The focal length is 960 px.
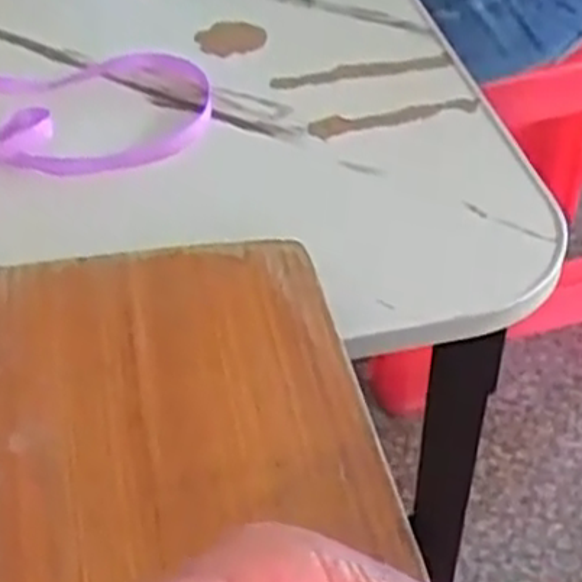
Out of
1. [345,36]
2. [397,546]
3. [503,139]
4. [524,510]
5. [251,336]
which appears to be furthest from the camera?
[524,510]

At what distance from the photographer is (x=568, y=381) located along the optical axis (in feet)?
4.371

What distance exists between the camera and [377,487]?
29.6cm

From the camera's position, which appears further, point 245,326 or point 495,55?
point 495,55

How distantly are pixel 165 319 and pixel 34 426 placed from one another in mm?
61

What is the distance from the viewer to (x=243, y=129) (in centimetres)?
51.5

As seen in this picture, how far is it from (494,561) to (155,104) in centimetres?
79.6

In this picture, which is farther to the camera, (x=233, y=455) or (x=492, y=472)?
(x=492, y=472)

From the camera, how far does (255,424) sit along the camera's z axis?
31.2cm

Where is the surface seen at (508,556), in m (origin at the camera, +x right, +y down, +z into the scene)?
(0.259, 0.315, 1.133)

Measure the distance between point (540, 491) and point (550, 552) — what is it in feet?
0.284

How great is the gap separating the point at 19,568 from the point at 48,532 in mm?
14

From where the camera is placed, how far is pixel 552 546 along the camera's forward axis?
3.748ft

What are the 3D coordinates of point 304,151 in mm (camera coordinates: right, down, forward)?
(7, -71, 496)

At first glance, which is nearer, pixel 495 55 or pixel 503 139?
pixel 503 139

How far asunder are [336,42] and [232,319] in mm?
307

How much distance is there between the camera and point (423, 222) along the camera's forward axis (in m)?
0.480

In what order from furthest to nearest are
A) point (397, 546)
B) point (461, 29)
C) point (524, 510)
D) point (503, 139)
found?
point (524, 510)
point (461, 29)
point (503, 139)
point (397, 546)

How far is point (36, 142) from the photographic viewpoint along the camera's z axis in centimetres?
49.4

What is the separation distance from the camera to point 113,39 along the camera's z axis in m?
0.734

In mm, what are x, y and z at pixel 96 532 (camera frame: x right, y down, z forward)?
(-57, 71, 279)

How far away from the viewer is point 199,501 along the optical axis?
29.1cm

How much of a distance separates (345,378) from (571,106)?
0.901 m
